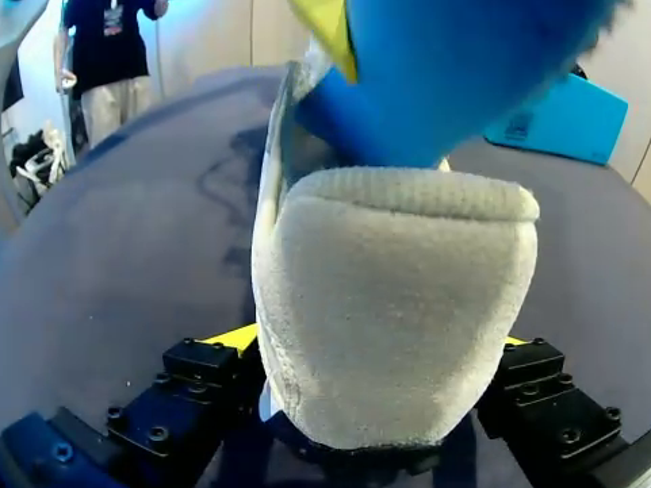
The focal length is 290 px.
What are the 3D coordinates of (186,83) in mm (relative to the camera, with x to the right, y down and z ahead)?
(-1030, -1089, 1605)

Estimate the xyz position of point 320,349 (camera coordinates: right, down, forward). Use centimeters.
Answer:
(-0.2, 2.5, 6.4)

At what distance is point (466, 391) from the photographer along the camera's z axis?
0.205 feet

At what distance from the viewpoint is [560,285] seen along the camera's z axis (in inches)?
6.18

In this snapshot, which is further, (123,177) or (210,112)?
(210,112)

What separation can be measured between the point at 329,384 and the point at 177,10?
2.165 meters

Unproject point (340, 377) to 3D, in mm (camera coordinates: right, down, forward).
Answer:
(3, 33, 65)

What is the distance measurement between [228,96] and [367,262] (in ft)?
1.819

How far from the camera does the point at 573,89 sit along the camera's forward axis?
9.77 inches

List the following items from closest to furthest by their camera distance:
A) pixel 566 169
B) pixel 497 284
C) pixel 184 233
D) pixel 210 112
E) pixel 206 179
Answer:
1. pixel 497 284
2. pixel 184 233
3. pixel 206 179
4. pixel 566 169
5. pixel 210 112

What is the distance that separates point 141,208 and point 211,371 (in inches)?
8.64

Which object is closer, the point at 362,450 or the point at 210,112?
the point at 362,450

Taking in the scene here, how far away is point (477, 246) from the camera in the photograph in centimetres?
5.1

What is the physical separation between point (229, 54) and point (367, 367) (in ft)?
6.854

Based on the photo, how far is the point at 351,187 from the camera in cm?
5.4

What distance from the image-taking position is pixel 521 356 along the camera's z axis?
0.221ft

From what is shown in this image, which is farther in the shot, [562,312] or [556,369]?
[562,312]

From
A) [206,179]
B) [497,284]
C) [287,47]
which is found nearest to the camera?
[497,284]

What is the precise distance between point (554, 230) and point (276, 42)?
1.852 m

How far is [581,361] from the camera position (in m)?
0.112

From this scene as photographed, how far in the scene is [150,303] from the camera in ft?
0.512

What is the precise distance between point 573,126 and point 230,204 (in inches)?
19.21

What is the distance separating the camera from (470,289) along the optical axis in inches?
2.09
